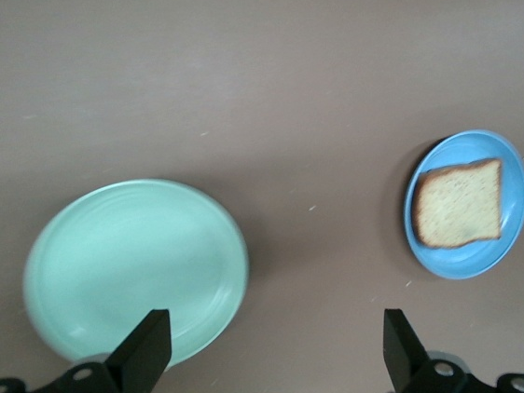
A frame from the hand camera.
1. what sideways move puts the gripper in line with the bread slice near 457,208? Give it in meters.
Right by 0.21 meters
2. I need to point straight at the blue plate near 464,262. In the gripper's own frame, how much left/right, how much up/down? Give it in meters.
Right by 0.24 meters, down by 0.08 meters
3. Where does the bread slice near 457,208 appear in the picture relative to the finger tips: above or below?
Above
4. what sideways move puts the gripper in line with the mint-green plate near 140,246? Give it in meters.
Left by 0.16 meters
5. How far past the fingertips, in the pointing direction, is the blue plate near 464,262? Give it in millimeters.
334 millimeters
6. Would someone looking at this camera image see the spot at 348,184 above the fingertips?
Yes
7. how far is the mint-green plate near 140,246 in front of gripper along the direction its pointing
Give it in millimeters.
204 millimeters
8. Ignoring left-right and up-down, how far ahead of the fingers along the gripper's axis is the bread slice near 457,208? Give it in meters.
0.31 meters
